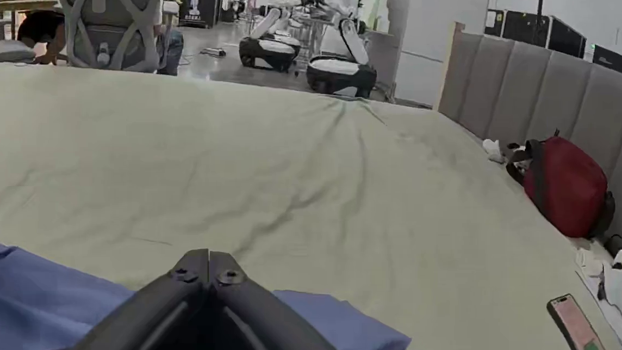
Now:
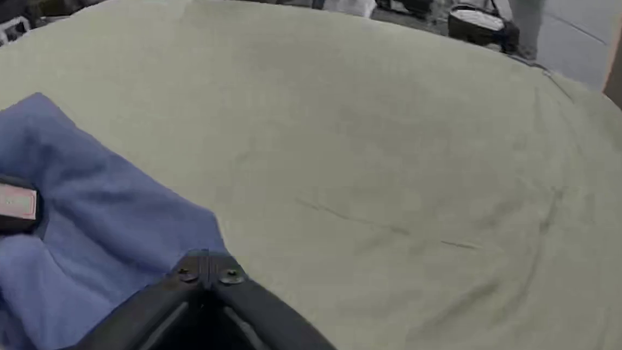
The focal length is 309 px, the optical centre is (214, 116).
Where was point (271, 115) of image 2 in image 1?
[50, 159]
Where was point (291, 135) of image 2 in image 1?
[57, 172]
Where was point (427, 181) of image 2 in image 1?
[151, 199]
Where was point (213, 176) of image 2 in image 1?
out of view
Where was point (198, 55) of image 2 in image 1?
[21, 117]
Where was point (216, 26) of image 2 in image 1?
[47, 91]
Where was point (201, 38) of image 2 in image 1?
[30, 103]
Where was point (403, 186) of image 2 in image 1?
[126, 203]
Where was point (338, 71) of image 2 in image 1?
[125, 124]
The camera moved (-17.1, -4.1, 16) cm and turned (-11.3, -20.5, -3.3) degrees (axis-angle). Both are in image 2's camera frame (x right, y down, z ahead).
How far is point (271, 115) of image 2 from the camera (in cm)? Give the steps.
In image 1: (50, 159)
Lens distortion: too large to triangulate
Depth ≈ 40.5 cm
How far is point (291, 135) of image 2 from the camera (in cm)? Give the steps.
In image 1: (57, 172)
Lens distortion: too large to triangulate
Depth ≈ 36.5 cm
